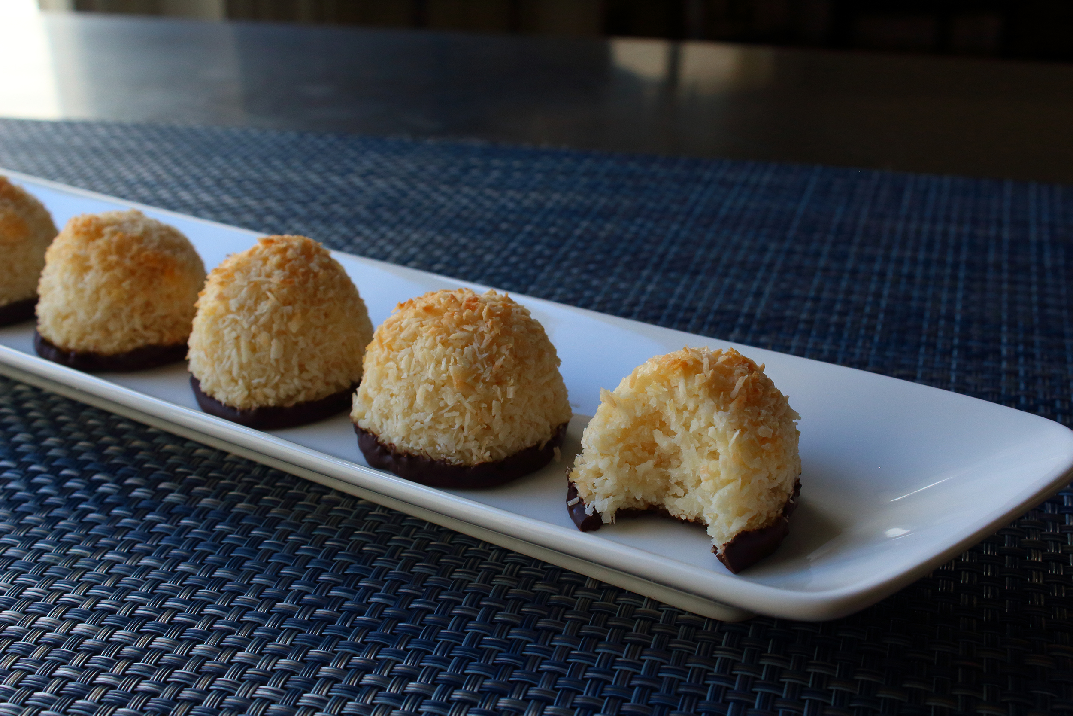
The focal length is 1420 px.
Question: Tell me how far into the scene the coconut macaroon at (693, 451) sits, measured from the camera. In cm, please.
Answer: The coconut macaroon at (693, 451) sits about 29.4 centimetres away.

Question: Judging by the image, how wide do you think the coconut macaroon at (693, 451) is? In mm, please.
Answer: I'd estimate 45 millimetres.

